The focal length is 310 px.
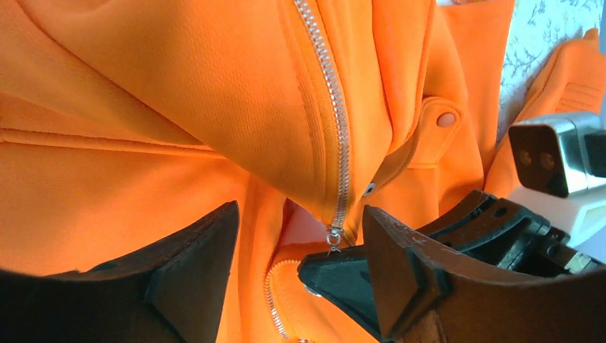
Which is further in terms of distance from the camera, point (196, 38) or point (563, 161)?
point (563, 161)

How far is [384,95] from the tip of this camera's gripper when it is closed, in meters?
0.08

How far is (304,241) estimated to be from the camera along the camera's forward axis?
202 mm

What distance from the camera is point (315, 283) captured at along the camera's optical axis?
173 mm

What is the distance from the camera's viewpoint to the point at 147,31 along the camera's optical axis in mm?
112

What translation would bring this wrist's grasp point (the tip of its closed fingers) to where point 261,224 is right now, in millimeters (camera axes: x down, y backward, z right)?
(17, -72, -28)

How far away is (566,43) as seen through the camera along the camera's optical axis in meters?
0.44

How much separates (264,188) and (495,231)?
0.468 ft

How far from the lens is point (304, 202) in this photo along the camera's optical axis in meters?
0.16

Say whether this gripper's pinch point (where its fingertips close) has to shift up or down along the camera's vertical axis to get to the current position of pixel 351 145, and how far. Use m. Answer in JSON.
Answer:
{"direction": "up", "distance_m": 0.032}

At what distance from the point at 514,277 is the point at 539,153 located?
14.3cm

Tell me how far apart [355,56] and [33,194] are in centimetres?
17.8

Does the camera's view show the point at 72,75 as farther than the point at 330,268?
No

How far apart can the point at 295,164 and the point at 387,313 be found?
7.4 centimetres

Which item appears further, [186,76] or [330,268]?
[330,268]

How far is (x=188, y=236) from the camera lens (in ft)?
0.33

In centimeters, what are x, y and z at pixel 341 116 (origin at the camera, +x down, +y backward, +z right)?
(-2.6, -13.6, 1.6)

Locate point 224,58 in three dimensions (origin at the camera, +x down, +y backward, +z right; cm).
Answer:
(-4.4, -11.5, -3.0)

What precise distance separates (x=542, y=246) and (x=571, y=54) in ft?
1.44

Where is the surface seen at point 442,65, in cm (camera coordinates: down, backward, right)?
(-9.4, -26.1, 11.8)

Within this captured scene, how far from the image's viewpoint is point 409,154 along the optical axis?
273 mm

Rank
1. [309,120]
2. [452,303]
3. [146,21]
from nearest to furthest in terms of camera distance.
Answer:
1. [452,303]
2. [146,21]
3. [309,120]

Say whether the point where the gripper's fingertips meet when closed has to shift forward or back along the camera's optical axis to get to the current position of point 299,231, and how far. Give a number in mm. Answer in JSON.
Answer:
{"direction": "forward", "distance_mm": 61}

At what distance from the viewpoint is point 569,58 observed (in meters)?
0.43

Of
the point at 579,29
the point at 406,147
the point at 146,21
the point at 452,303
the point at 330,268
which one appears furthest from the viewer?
the point at 579,29

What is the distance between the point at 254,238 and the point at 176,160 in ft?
0.25

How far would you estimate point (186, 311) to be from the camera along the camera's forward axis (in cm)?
8.7
